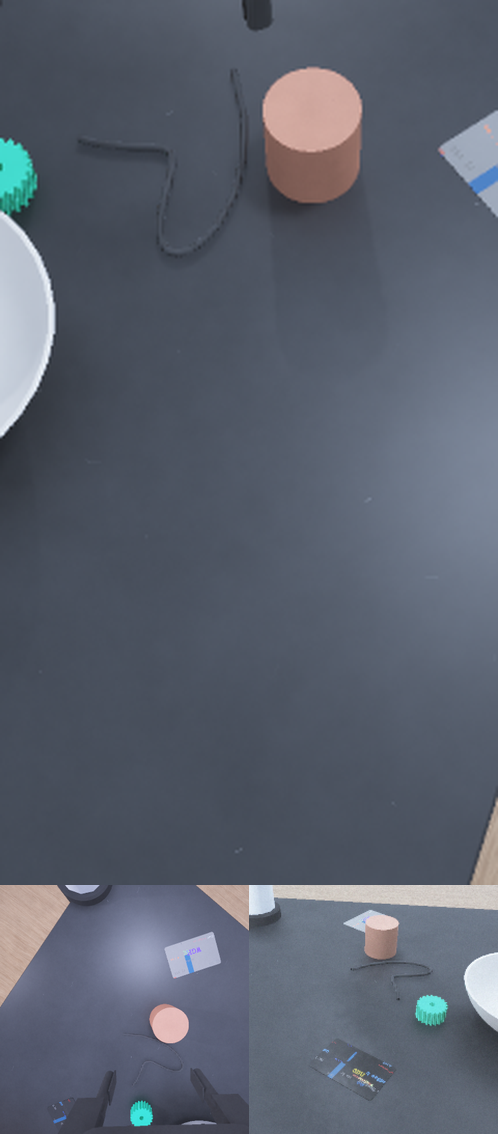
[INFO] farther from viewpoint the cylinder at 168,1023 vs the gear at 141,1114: gear
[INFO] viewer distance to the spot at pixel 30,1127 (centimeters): 34.4
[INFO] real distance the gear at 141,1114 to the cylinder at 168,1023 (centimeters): 17.8
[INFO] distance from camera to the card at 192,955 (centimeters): 28.4
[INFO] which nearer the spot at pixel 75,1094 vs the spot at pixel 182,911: spot at pixel 182,911
